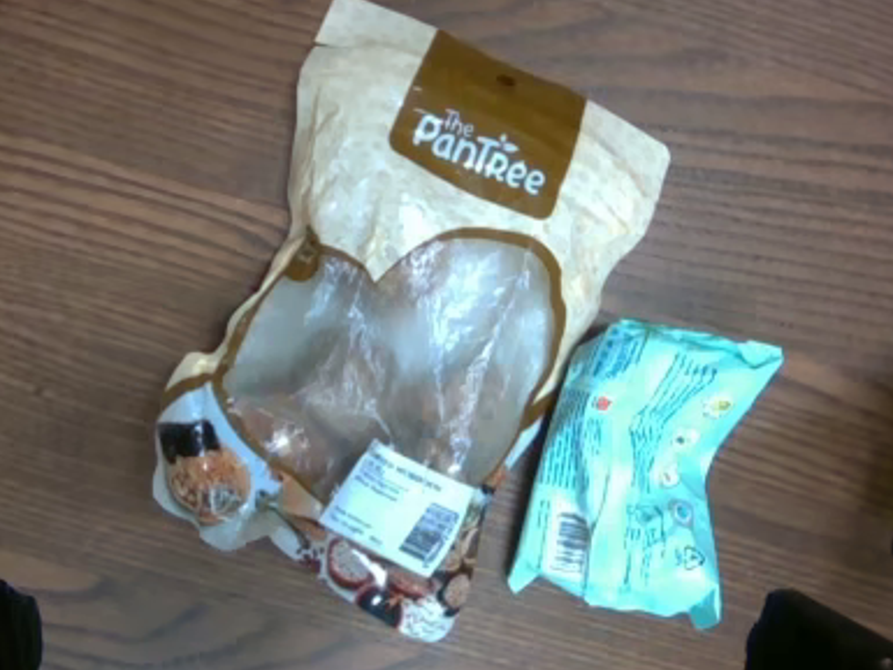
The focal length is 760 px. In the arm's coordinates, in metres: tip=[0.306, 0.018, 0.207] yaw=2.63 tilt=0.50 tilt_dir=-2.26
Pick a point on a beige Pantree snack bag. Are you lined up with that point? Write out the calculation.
Beige Pantree snack bag: at (346, 425)
Spot straight below the gripper: (337, 467)
Gap right in the image ~ 0.003 m
Gap up in the image ~ 0.014 m
Image right, in the arm's axes = (cos(yaw), sin(yaw)) = (cos(2.63), sin(2.63)) = (-0.872, 0.490)
Image up, in the arm's axes = (-sin(yaw), cos(yaw)) = (-0.490, -0.872)
Move = gap right * image right + gap up * image up = 0.003 * (-0.872, 0.490) + 0.014 * (-0.490, -0.872) = (-0.009, -0.011) m
Goal = tip + move = (0.306, 0.018) + (-0.009, -0.011) = (0.297, 0.007) m
Distance to move = sqrt((-0.009)**2 + (-0.011)**2) = 0.014 m
Lined up (within 0.02 m)? 0.014 < 0.02, so yes
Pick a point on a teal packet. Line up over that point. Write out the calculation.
Teal packet: at (659, 390)
Spot straight below the gripper: (337, 467)
Gap right in the image ~ 0.122 m
Gap up in the image ~ 0.028 m
Image right, in the arm's axes = (cos(yaw), sin(yaw)) = (cos(2.63), sin(2.63)) = (-0.872, 0.490)
Image up, in the arm's axes = (-sin(yaw), cos(yaw)) = (-0.490, -0.872)
Move = gap right * image right + gap up * image up = 0.122 * (-0.872, 0.490) + 0.028 * (-0.490, -0.872) = (-0.120, 0.035) m
Goal = tip + move = (0.306, 0.018) + (-0.120, 0.035) = (0.186, 0.053) m
Distance to move = sqrt((-0.120)**2 + 0.035**2) = 0.125 m
Lined up before moving (within 0.02 m)? 0.125 >= 0.02, so no
